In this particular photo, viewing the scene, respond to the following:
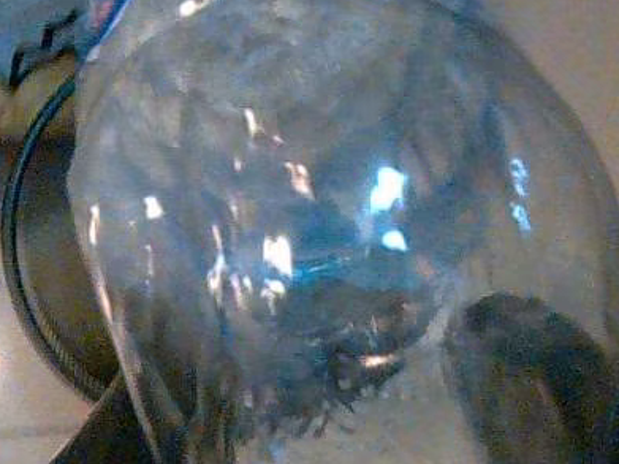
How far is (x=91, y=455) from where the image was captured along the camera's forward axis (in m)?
0.067

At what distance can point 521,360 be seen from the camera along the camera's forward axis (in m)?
0.077

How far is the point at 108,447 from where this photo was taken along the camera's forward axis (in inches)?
2.64

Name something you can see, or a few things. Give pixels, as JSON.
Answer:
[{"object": "bottle", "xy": [334, 274]}]

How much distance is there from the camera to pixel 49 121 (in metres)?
0.485
